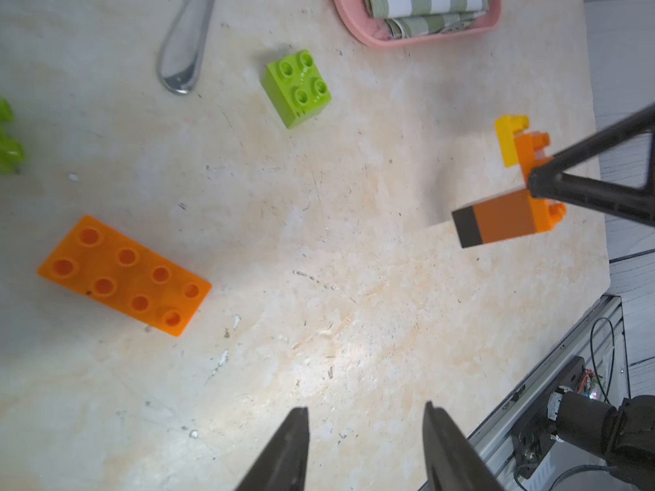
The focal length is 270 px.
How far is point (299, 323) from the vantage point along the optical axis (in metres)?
0.196

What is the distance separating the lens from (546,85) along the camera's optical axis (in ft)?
1.183

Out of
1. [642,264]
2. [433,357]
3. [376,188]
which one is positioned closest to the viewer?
[376,188]

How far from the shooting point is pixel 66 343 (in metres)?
0.147

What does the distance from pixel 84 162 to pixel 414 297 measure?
0.234 meters

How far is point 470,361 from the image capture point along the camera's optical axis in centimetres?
27.6

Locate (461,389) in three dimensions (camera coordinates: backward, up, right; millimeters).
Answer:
(-269, -143, 143)

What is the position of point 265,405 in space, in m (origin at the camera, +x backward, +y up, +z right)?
(-0.184, -0.100, -0.040)

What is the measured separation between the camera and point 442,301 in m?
0.260

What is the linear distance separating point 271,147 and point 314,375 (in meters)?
0.152

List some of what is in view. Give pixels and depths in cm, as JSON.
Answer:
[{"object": "brown brick", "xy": [504, 217], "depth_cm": 18.5}, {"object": "black brick", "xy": [468, 227], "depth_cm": 21.0}]

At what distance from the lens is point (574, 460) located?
37.0 centimetres

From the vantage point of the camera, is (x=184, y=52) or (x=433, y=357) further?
(x=433, y=357)

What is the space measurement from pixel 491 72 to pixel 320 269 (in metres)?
0.296

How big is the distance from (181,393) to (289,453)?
124 millimetres

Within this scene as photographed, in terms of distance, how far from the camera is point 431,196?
0.256 meters

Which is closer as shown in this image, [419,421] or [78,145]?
[78,145]

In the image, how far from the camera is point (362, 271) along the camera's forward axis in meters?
0.221
